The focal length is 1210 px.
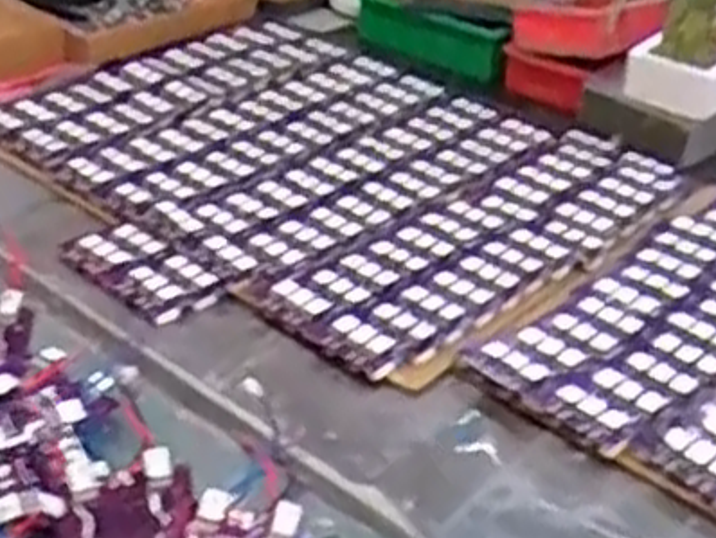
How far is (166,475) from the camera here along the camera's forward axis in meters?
0.855

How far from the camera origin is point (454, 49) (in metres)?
1.516

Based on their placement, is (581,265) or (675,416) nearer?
(675,416)

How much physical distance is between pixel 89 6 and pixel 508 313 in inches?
31.72

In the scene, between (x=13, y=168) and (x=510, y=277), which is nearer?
(x=510, y=277)

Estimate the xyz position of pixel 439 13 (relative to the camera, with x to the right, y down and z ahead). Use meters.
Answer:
(0.100, -0.312, 1.477)

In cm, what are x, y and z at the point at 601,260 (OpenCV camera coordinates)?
(23.3, -0.9, 118.4)

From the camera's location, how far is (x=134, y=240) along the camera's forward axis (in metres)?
1.155

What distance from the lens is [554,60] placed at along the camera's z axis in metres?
1.522

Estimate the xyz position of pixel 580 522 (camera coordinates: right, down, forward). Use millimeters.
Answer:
(162, 185, 918)

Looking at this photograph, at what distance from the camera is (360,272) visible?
113.2 cm

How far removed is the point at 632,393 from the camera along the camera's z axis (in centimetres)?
101.2

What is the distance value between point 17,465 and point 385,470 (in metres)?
0.275

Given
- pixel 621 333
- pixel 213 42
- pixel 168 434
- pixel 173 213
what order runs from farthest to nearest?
pixel 213 42 > pixel 173 213 > pixel 621 333 > pixel 168 434

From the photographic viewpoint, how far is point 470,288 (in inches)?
44.15

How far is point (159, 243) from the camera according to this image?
1.152 m

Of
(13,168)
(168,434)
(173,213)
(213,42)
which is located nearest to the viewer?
(168,434)

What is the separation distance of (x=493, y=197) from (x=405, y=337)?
0.883 feet

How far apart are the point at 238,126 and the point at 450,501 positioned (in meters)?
0.592

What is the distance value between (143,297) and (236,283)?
0.086 meters

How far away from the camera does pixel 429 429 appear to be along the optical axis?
97.9 centimetres

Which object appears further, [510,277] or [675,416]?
[510,277]

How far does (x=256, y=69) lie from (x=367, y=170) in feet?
0.935
